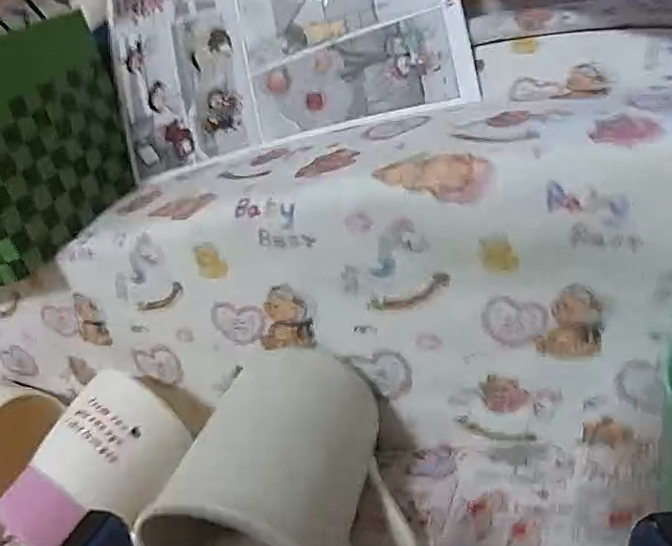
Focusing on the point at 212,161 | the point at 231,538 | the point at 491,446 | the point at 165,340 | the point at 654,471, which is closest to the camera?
the point at 654,471

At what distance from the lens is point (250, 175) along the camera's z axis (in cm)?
29.8

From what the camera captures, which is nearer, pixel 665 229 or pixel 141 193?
pixel 665 229

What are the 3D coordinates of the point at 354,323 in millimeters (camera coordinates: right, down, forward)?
(9, 23, 269)

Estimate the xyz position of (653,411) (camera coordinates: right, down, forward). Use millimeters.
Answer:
(147, 62, 239)

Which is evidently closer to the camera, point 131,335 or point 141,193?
point 131,335

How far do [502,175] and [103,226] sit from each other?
0.725 feet

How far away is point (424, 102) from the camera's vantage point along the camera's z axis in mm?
305

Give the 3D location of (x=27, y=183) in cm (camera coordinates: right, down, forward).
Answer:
(-17.4, -5.4, 29.7)

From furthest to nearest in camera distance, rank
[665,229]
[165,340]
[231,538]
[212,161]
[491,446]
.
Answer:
[212,161] → [165,340] → [491,446] → [231,538] → [665,229]

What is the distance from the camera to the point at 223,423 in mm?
237

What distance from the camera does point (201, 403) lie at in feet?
1.09

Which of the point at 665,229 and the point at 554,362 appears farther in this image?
the point at 554,362

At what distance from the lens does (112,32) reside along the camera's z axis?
36.5 centimetres

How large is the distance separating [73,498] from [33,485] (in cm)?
2.4

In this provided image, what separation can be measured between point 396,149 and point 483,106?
62mm

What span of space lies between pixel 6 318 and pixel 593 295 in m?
0.35

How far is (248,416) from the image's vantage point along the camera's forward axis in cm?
23.8

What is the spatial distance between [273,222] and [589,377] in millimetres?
156

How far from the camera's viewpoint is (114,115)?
1.206ft

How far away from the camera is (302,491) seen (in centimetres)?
20.6

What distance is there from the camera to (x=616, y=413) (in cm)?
24.7

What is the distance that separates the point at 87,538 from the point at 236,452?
130mm
